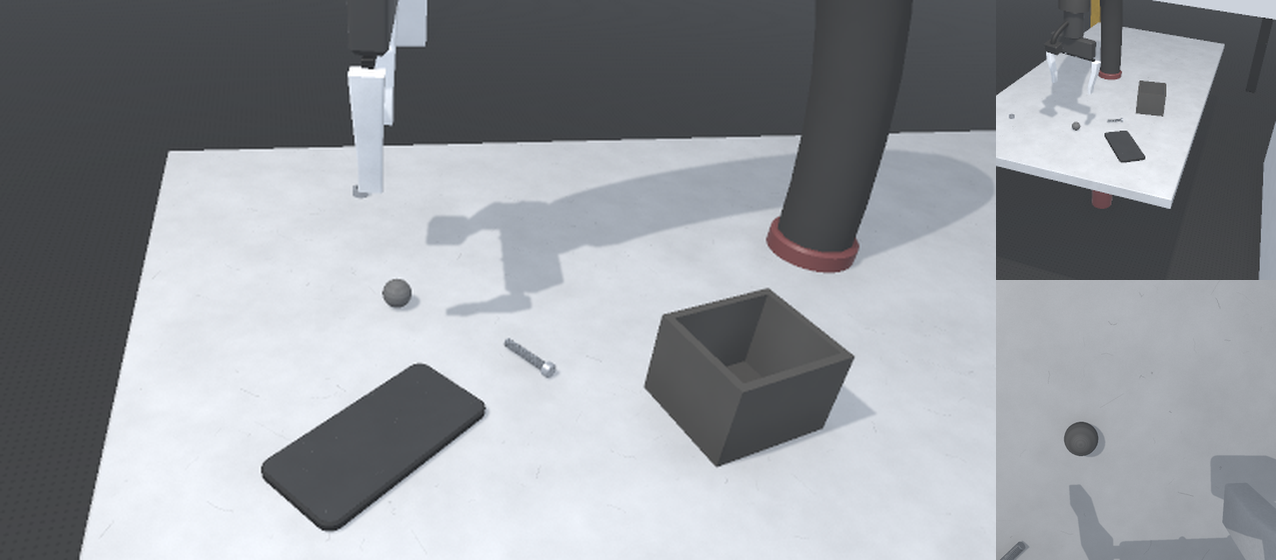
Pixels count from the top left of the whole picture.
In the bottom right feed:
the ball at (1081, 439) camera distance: 10 inches
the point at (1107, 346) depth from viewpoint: 10 inches
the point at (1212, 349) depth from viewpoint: 10 inches
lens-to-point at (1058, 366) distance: 10 inches
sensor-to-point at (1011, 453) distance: 11 inches
